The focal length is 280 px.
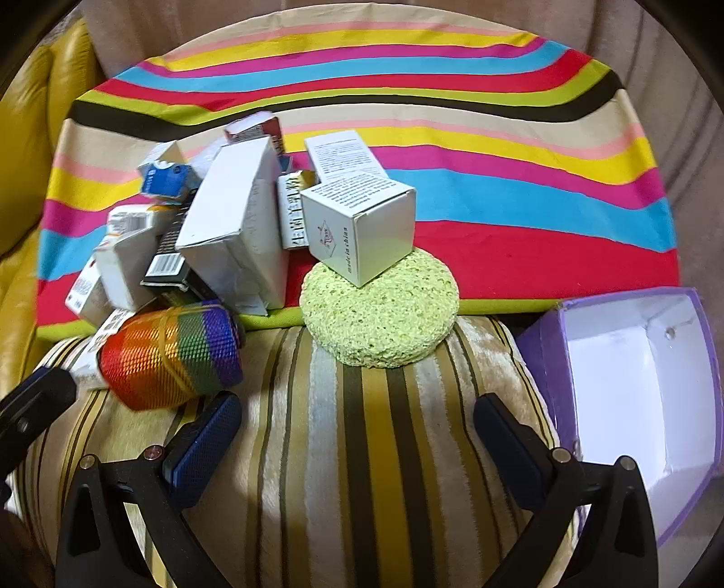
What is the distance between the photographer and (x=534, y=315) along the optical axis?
15.9 cm

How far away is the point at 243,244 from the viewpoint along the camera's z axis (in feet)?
0.348

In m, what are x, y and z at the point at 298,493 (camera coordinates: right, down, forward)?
(-0.019, 0.059, 0.075)

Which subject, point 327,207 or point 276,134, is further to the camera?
point 276,134

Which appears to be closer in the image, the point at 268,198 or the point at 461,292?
the point at 268,198

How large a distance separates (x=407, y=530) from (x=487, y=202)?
218 mm

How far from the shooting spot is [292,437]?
9.0 centimetres

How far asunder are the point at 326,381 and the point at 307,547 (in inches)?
2.50

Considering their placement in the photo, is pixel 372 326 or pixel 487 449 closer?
pixel 487 449

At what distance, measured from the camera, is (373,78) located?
0.338 meters

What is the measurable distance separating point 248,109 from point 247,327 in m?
0.365

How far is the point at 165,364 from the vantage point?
0.076m

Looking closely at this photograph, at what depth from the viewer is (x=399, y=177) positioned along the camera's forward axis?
0.205 metres

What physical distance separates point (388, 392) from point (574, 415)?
0.118 metres

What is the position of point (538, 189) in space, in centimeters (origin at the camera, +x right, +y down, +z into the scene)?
(17.2, -11.6, 20.3)

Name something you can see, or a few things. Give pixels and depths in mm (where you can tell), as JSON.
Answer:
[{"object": "round green sponge", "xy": [380, 312], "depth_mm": 122}, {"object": "white cube box", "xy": [362, 226], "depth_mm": 108}, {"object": "rolled rainbow strap", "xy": [167, 353], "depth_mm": 77}, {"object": "empty purple box", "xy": [633, 384]}, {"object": "velvet striped cushion", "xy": [362, 452], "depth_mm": 85}]

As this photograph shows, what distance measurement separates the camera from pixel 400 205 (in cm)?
11.7

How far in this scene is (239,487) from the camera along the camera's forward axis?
0.249 ft
